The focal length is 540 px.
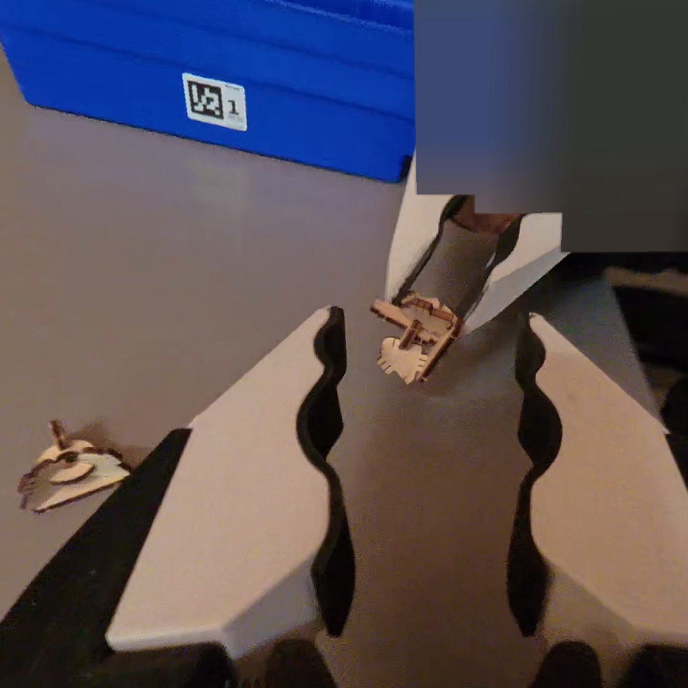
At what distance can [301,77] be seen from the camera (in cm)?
36.8

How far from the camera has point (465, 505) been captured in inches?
8.24

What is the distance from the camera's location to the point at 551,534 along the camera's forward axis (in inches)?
2.72

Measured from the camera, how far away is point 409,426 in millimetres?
239

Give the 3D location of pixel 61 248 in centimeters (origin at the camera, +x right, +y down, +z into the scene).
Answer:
(-13.9, -4.8, 31.3)

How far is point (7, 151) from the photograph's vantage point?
383 mm

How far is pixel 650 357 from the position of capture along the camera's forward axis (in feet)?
1.241

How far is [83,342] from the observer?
264 millimetres

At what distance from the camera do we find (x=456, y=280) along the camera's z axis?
1.049 feet

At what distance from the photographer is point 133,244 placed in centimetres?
32.3

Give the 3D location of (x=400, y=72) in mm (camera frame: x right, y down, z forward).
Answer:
(41, -172, 349)
